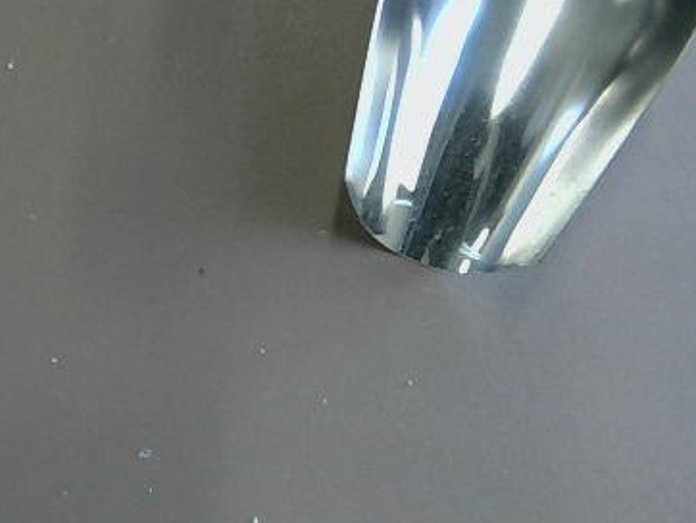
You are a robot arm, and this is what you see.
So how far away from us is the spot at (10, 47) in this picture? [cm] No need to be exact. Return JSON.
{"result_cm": 27}
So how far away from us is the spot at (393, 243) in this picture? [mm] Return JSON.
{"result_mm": 281}
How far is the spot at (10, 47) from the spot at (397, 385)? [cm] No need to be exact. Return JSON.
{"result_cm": 16}
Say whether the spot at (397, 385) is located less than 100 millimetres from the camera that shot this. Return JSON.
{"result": false}
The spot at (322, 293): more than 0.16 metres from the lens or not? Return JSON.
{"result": true}
